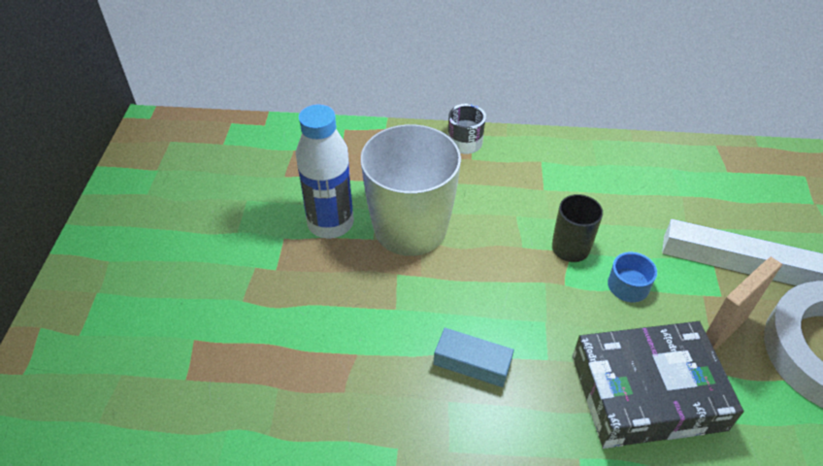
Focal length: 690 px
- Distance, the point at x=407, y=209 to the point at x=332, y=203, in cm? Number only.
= 7.9
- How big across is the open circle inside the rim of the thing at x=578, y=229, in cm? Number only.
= 3.6
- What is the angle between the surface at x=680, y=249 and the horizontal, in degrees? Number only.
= 90
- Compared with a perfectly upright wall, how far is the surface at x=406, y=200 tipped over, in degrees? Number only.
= 1
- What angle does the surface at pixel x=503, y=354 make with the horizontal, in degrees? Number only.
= 0
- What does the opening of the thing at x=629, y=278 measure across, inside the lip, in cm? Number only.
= 3.4
